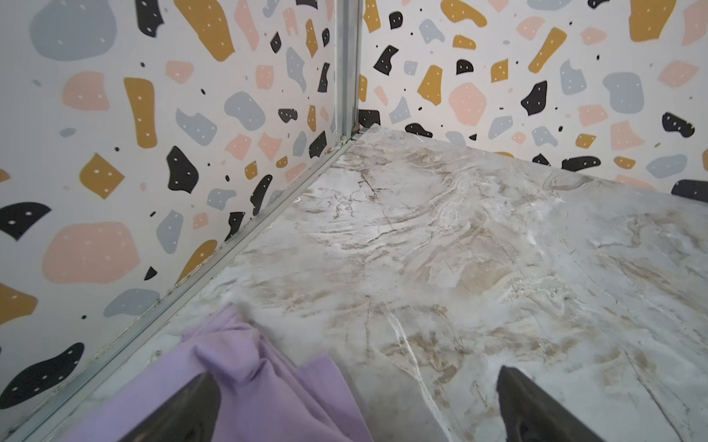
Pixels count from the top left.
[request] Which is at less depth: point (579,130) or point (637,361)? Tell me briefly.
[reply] Point (637,361) is in front.
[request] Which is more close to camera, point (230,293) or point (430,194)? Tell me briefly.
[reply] Point (230,293) is closest.
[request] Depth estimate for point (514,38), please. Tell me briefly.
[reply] That's 38.4 centimetres.
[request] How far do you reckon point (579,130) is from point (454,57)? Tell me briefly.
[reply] I'd say 20.5 centimetres.
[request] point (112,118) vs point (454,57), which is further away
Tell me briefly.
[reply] Point (454,57) is the farther one.
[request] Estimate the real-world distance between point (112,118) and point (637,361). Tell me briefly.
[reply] I'd say 42.5 centimetres.
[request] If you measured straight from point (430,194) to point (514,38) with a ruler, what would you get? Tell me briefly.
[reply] Around 23.6 centimetres, point to point.
